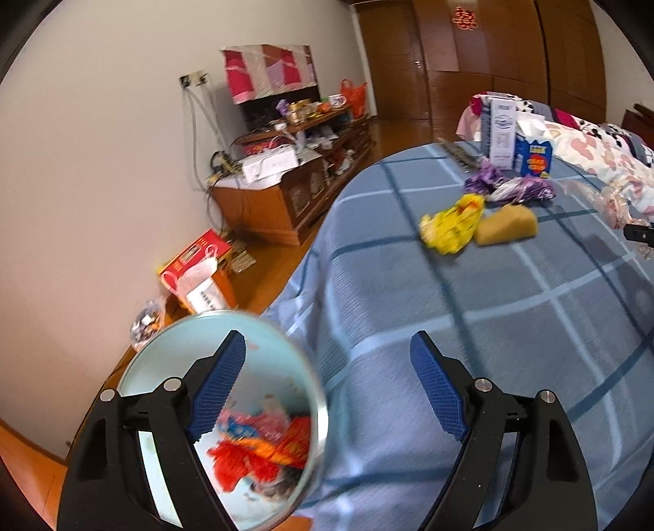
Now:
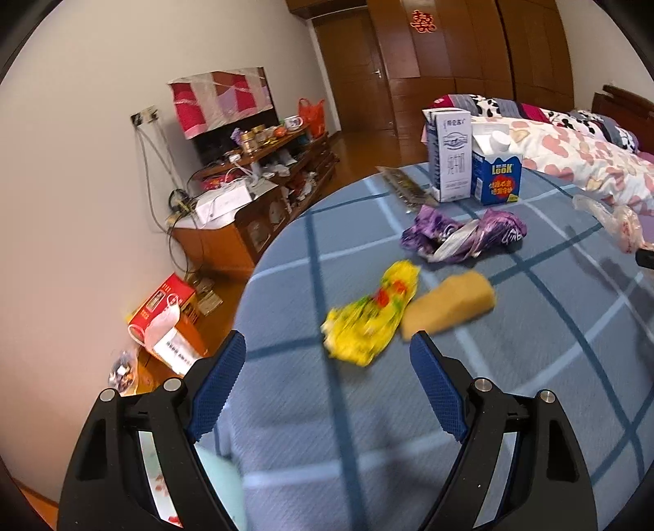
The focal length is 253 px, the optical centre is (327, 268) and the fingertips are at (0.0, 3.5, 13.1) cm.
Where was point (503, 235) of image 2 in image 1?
[539, 191]
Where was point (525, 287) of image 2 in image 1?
[557, 229]
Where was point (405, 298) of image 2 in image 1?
[478, 214]
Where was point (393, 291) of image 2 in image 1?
[470, 207]
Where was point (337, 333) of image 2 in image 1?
[437, 223]
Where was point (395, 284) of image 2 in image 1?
[470, 203]
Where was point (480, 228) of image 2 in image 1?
[523, 183]
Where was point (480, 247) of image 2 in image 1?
[523, 197]
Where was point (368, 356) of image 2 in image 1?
[458, 246]
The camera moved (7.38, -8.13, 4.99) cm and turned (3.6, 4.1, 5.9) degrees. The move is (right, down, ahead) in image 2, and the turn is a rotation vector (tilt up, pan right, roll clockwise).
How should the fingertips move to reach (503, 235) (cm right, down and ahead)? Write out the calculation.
In image 1: (539, 191)
Lens distortion: too large to triangulate
Estimated depth ~ 21.7 cm
Right of the camera ~ 18.4 cm
Down from the camera ~ -3.5 cm
Offset = (right, down, depth) - fingertips = (18.4, -3.5, 21.7) - (0.0, 3.5, 13.1) = (18.4, -7.0, 8.6) cm
Between the fingers? no
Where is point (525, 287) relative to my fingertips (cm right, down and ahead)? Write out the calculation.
In image 1: (557, 229)
Lens distortion: too large to triangulate
Estimated depth ~ 18.6 cm
Right of the camera ~ 18.8 cm
Down from the camera ~ 1.8 cm
Offset = (right, down, depth) - fingertips = (18.8, 1.8, 18.6) - (0.0, 3.5, 13.1) = (18.8, -1.7, 5.5) cm
Between the fingers? no
